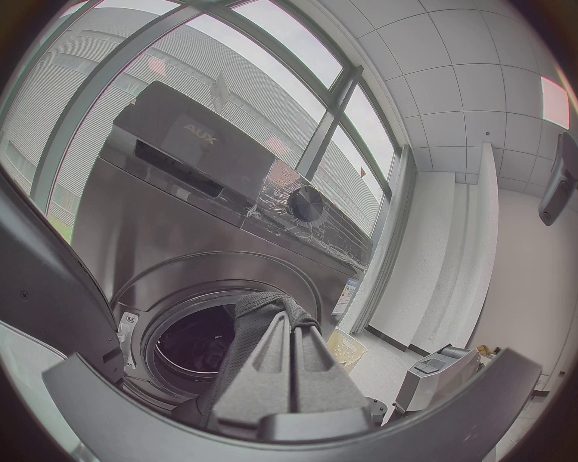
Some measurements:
Report the point-to-point distance between pixel (398, 356) and pixel (412, 198). I need it in meters. Number only.
2.37
Report the point-to-point distance between pixel (287, 277) and pixel (325, 95). I need it in meters. Number only.
1.48
Report the point-to-point distance between pixel (242, 223) and pixel (390, 315). I need it in meters. Number only.
2.51
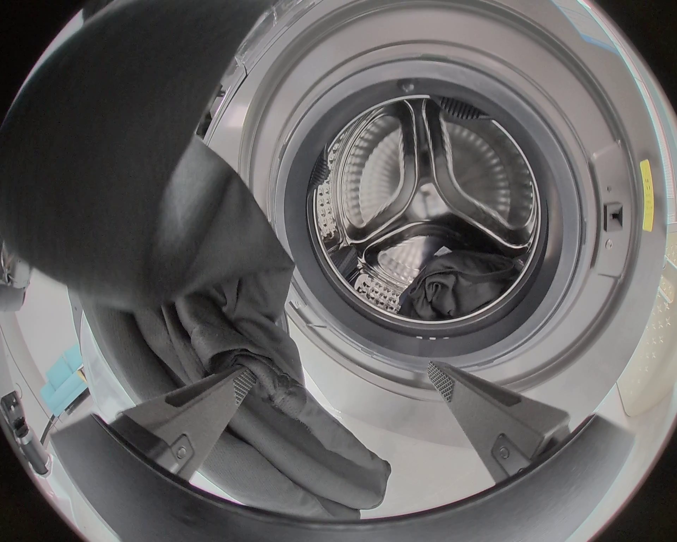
Report the point-to-point distance between pixel (322, 135) and pixel (394, 218). I need it in meters. Number only.
0.30
Report the point-to-point distance between pixel (289, 187) and pixel (357, 431). I need it in meters. Number only.
0.56
Report the point-to-point distance between pixel (372, 322) and pixel (444, 302). I need it in meters. Number only.
0.12
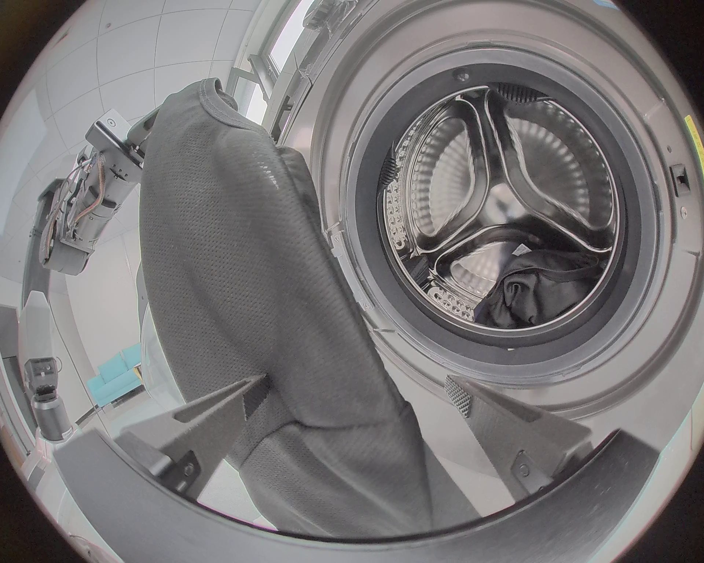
Report the point-to-point distance between pixel (340, 171) and pixel (490, 170). I need it in meters. Number only.
0.30
Report the point-to-point distance between pixel (510, 343) and pixel (409, 328). I need it in meters. Number only.
0.14
Report the point-to-point distance between pixel (363, 153) and pixel (464, 294). I need it in meters. Number only.
0.43
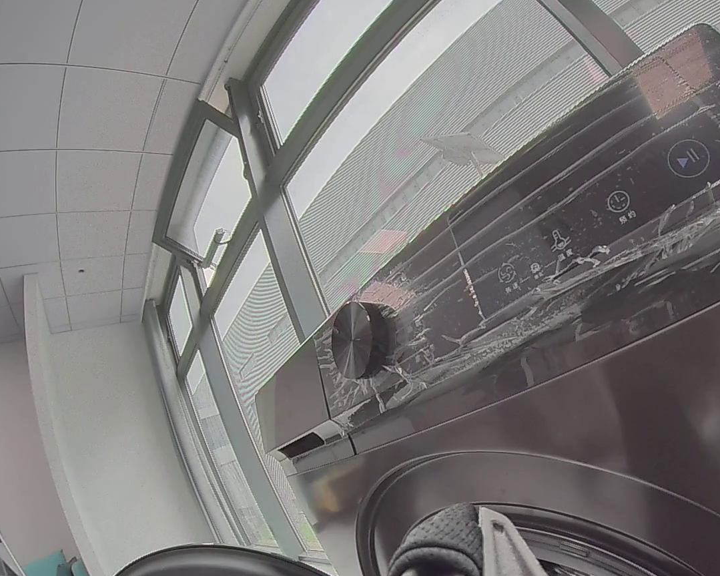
Report the point-to-point distance between pixel (634, 511) and pixel (401, 59). I need it in meters. Number only.
1.48
Report the point-to-point distance between pixel (380, 523) and pixel (197, 470). I need it in meters. Number only.
3.73
Report the point-to-point distance between pixel (383, 75) and pixel (476, 153). I need it in meters. Number only.
0.58
